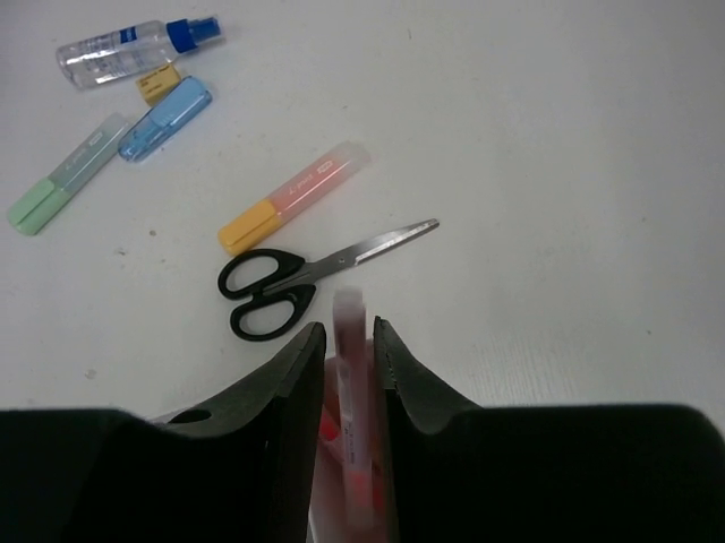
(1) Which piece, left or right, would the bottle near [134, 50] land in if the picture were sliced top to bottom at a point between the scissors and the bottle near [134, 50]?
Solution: left
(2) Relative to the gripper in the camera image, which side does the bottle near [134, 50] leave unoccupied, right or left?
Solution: right
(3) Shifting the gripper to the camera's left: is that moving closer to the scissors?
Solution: yes
